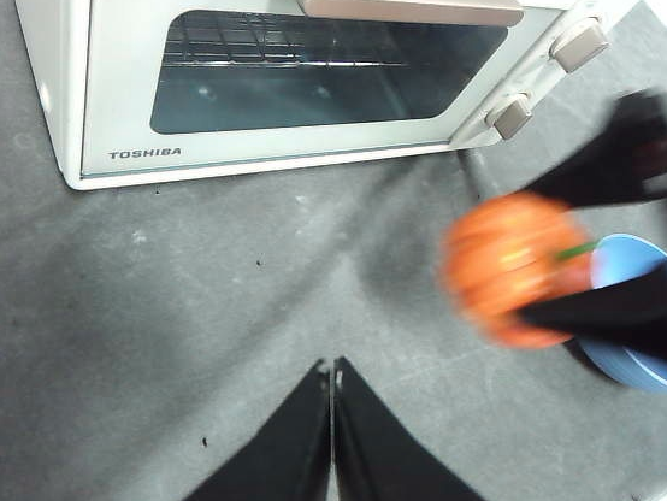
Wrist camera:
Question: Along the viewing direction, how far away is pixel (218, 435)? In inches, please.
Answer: 12.3 in

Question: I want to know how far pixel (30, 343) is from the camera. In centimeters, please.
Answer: 29.6 cm

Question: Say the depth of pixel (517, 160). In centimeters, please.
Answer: 55.5 cm

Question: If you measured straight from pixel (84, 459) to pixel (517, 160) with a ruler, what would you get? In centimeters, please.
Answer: 46.0 cm

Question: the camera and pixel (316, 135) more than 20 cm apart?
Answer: Yes

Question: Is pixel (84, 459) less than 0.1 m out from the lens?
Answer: No

